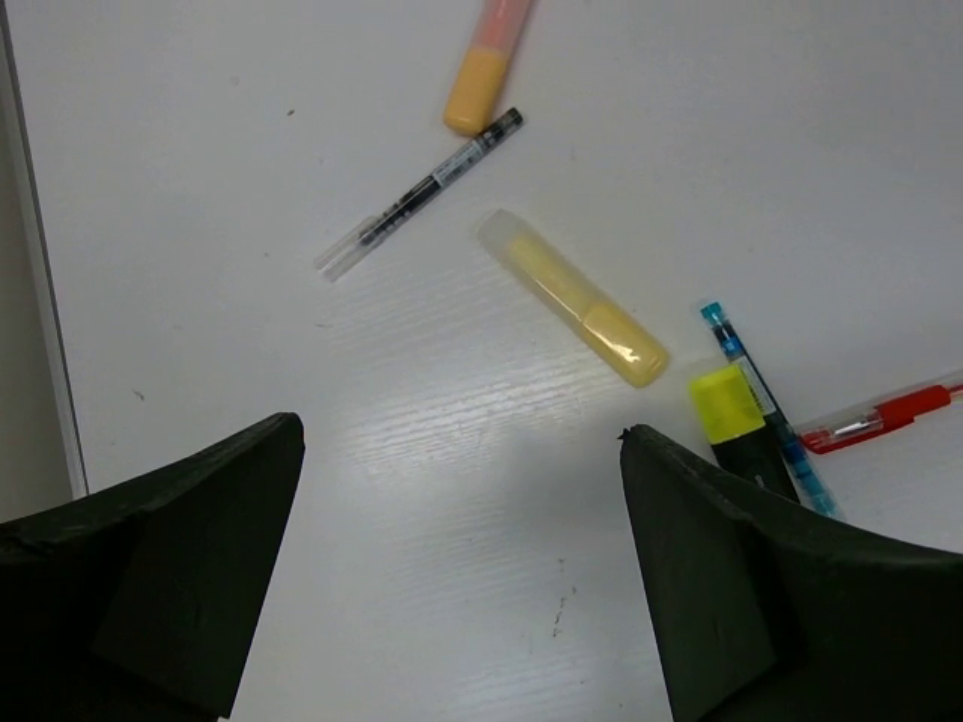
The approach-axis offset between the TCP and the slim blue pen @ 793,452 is 6.4 cm.
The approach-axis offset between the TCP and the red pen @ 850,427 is 7.1 cm.
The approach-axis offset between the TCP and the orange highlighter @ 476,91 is 23.2 cm.
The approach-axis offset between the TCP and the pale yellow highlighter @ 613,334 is 11.5 cm.
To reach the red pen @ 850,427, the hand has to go right.
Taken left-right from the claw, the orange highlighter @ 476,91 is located 0.1 cm to the right.
